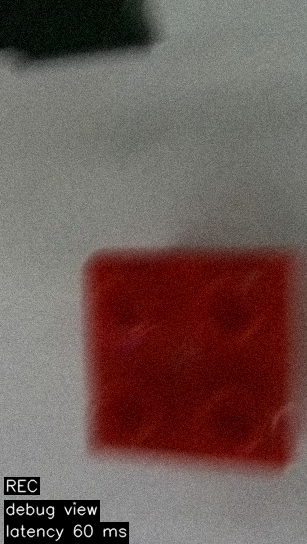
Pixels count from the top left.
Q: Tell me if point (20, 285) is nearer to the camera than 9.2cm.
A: no
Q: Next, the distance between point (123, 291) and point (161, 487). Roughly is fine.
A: The estimated distance from point (161, 487) to point (123, 291) is 7cm.
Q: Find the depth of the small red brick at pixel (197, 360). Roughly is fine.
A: The image puts the small red brick at pixel (197, 360) at a depth of 9cm.
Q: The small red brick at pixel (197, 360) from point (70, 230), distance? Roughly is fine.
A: Straight-line distance, the small red brick at pixel (197, 360) to point (70, 230): 6cm.
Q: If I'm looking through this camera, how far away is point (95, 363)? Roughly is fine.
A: Relative to the camera, point (95, 363) sits at a depth of 10cm.
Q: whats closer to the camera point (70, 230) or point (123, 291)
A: In this photo, of point (70, 230) and point (123, 291), the one closer to the camera is point (123, 291).
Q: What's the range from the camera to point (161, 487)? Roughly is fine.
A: Point (161, 487) lies at roughly 14cm from the camera.
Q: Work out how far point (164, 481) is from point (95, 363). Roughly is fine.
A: The distance from point (164, 481) to point (95, 363) is 6cm.
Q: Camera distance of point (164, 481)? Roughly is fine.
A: The estimated depth of point (164, 481) from the camera is 14cm.
